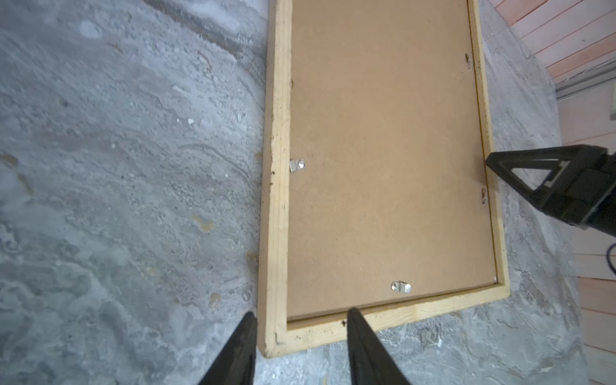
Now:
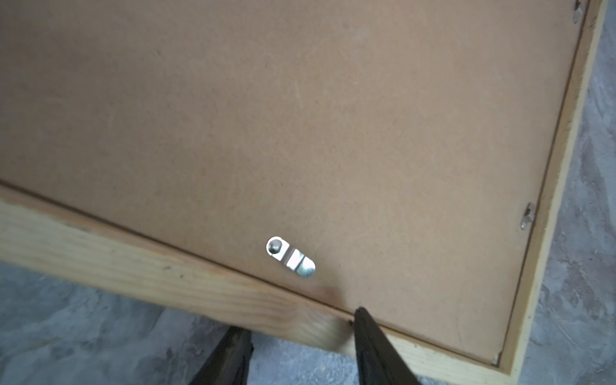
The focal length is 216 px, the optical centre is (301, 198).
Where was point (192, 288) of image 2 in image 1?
[348, 262]
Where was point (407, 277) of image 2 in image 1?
[429, 267]
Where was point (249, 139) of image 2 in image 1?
[360, 197]
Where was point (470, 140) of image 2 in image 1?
[452, 194]
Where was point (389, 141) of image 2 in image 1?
[415, 196]
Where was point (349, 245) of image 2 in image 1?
[402, 248]
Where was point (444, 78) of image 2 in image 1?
[436, 163]
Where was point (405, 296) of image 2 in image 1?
[429, 278]
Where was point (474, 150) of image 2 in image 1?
[454, 199]
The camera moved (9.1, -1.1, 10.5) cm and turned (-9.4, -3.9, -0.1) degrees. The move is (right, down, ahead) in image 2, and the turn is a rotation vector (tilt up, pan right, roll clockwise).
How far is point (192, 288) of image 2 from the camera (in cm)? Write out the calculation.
In image 1: (348, 262)
Lens distortion: small, but non-square pixels can throw off triangulation
Estimated depth ≈ 7.8 cm
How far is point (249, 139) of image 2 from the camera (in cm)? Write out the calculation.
In image 1: (360, 197)
Lens distortion: small
With the camera's turn undone = (360, 197) rotated by (9.4, 3.9, 0.1) degrees = (377, 161)
Shift in x = 377 − 249 = 128 px
Pixels from centre = 377 − 301 = 76 px
Depth = (focal length × move right − pixels from centre × move ahead) ÷ shift = (216 × 9.1 − 76 × 10.5) ÷ 128 = (1965.6 − 798) ÷ 128 = 1167.6 ÷ 128 = 9.1 cm
